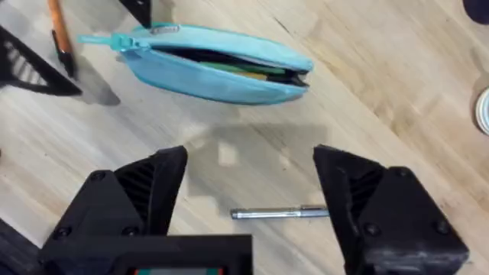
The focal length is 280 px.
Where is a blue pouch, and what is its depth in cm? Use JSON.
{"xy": [194, 71], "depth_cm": 29.9}
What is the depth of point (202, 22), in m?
0.383
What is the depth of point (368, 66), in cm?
40.6
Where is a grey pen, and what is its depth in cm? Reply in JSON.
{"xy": [306, 211], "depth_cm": 40.2}
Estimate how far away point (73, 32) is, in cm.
36.9
